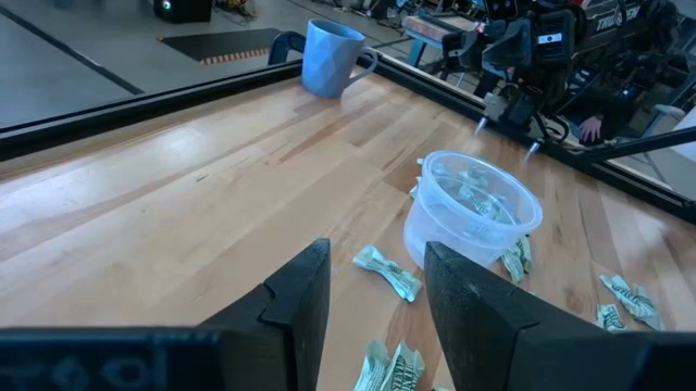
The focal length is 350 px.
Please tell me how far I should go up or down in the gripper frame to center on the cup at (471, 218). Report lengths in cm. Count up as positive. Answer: -5.7
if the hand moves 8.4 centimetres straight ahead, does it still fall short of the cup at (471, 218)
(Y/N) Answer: Y
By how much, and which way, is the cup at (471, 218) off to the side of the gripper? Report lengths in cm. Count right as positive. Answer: +8.7
